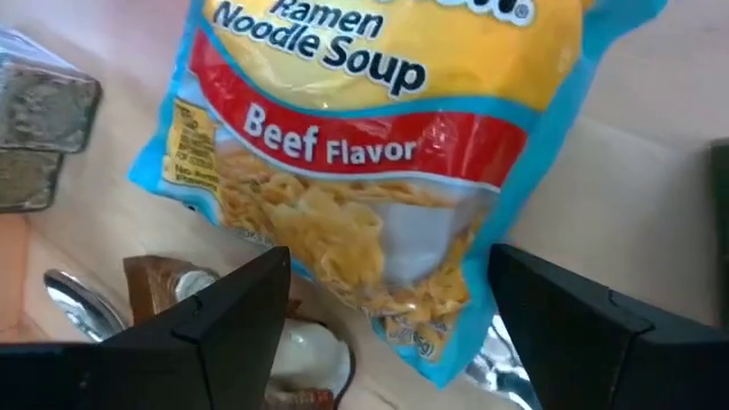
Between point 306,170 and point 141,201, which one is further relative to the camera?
point 141,201

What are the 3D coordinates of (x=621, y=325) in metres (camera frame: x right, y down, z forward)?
(0.044, 0.021, 0.062)

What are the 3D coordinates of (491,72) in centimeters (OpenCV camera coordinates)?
(2.8, -2.9, 8.1)

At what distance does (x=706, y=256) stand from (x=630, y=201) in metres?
0.02

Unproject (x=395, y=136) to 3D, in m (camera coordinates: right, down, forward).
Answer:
(0.008, -0.016, 0.091)

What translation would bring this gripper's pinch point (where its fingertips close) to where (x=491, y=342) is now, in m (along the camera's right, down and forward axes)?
(0.031, 0.027, 0.011)

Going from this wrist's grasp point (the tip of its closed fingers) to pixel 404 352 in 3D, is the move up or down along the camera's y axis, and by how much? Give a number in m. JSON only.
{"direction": "down", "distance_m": 0.025}

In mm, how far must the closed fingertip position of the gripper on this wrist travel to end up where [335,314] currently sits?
50

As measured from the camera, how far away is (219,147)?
11.9 cm

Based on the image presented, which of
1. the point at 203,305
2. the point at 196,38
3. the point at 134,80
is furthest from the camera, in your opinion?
the point at 134,80

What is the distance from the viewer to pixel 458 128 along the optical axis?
86mm

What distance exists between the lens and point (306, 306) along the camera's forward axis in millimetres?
151

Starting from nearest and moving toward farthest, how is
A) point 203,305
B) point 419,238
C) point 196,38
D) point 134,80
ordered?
1. point 203,305
2. point 419,238
3. point 196,38
4. point 134,80

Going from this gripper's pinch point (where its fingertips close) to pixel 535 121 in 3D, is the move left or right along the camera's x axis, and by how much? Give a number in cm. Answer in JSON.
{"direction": "right", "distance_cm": 3.2}

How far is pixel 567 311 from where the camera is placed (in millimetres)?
73

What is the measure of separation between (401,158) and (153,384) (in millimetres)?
67

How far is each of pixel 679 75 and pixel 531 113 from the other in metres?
0.05

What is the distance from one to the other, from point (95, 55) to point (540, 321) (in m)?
0.24

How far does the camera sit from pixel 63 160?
0.678 ft

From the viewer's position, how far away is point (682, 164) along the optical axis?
0.10m

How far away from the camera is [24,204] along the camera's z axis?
199 mm

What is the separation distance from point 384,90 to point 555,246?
7.4cm

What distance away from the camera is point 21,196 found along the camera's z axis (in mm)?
195

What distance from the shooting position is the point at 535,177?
0.10 meters

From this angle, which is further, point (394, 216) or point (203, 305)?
point (394, 216)

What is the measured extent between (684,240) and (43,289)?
1.013ft
